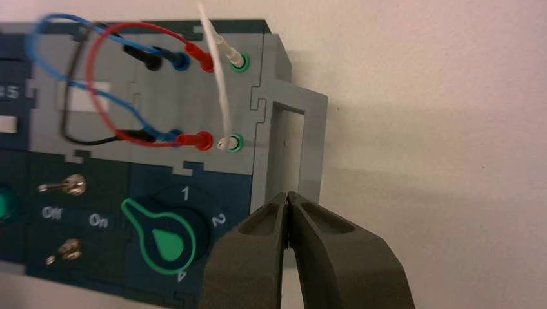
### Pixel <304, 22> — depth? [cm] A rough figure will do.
24cm

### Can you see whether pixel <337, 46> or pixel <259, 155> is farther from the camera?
pixel <337, 46>

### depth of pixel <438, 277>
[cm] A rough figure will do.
21cm

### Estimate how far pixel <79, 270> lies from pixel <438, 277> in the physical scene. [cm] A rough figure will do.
29cm

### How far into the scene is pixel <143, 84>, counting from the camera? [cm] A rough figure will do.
21cm

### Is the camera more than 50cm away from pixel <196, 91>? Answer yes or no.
no

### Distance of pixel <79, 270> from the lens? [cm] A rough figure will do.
22cm

